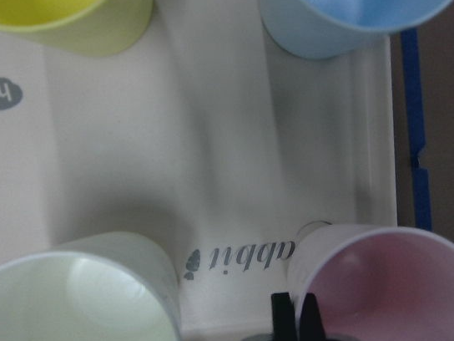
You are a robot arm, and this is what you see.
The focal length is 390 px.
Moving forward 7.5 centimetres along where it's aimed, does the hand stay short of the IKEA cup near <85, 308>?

No

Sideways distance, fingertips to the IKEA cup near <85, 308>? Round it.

Left by 10 centimetres

